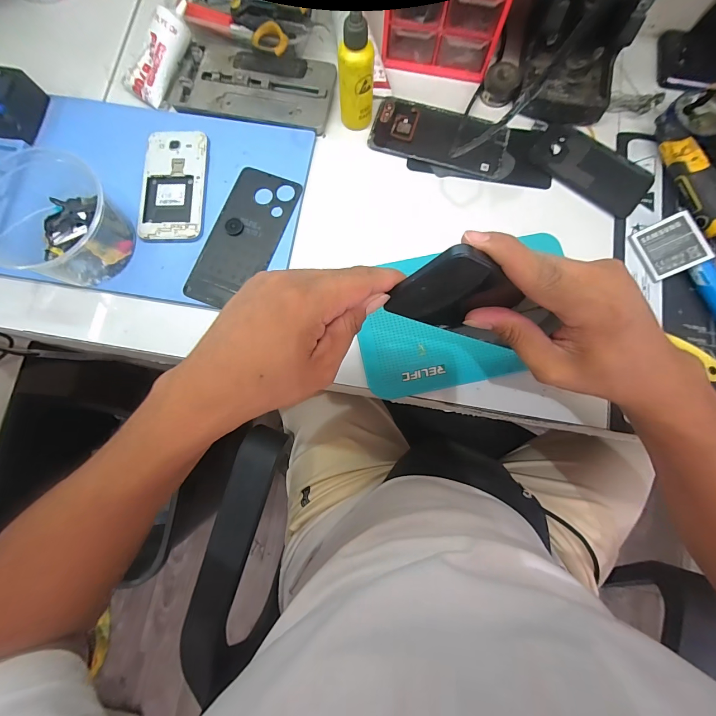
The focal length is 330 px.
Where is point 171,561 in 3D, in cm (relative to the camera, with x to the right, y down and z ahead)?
(-55.8, 60.6, 99.7)

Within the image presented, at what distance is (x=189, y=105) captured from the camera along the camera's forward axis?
37.6cm

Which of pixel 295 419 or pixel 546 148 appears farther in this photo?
pixel 295 419

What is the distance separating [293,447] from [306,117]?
43.1cm

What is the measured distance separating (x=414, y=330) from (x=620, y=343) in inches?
6.85

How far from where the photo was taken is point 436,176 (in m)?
0.375

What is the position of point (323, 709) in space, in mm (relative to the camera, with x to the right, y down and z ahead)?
(-16, 166, 157)

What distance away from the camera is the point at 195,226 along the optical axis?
350 mm

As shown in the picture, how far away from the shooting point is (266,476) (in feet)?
1.428

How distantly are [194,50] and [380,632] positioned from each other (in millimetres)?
582

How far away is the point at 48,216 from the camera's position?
0.338 m

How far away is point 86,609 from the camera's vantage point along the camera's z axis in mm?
234

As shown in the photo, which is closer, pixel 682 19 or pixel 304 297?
pixel 304 297

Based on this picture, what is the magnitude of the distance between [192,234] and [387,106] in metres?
0.265

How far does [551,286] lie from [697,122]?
399 millimetres

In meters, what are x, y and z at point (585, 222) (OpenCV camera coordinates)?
(0.248, -0.148, 0.365)

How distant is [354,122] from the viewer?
1.218 feet

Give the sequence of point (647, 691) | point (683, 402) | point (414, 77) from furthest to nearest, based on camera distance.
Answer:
1. point (414, 77)
2. point (683, 402)
3. point (647, 691)

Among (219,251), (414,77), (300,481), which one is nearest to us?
(219,251)

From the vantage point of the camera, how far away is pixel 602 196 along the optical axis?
0.365 metres

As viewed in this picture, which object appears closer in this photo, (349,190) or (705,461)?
(705,461)

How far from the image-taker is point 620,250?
35.7 centimetres

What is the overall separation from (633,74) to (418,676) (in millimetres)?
613
